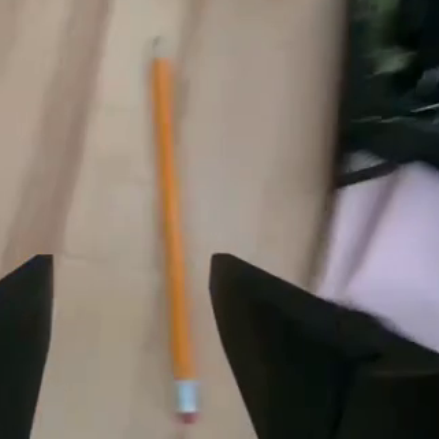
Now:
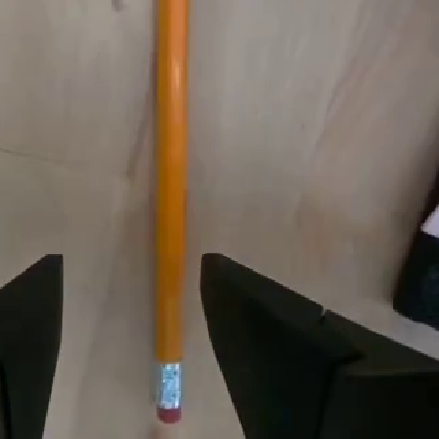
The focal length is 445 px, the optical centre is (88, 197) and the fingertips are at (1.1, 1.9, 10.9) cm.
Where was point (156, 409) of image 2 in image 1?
[177, 415]
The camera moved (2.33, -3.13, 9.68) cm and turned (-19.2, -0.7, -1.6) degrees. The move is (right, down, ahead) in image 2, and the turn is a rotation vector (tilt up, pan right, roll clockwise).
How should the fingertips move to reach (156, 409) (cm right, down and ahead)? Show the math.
In image 1: (177, 415)
Lens distortion: small
Without the rotation = (177, 415) rotated by (19.2, 0.7, 1.6) degrees = (170, 253)
Disparity in y = 253 - 409 = -156 px
Pixels from centre = 253 - 197 = 56 px
Depth = (focal length * move down - pixels from centre * move ahead) / disparity = (445 * (-3.13) - 56 * 9.68) / (-156) = (-1392.85 - 542.08) / (-156) = -1934.93 / (-156) = 12.4 cm
Right of the camera = (x - centre x) * depth / focal length = (156 - 88) * 12.4 / 445 = 1.9 cm
Down from the camera = (y - centre y) * depth / focal length = (409 - 197) * 12.4 / 445 = 5.9 cm
Offset = (right, down, depth) - fingertips = (1.9, 5.9, 12.4) - (1.1, 1.9, 10.9) = (0.8, 4.0, 1.5) cm
Would closing now pinch that exact spot? no
